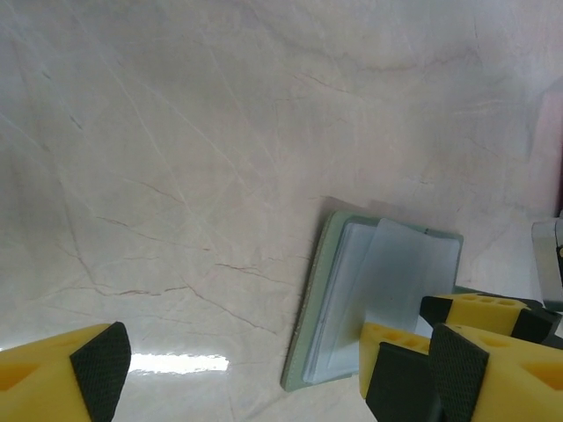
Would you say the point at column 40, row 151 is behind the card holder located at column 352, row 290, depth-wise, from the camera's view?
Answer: no
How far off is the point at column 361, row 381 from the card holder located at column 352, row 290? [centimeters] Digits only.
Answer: 4.8
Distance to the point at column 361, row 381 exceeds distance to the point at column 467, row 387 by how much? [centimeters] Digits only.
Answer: 11.1
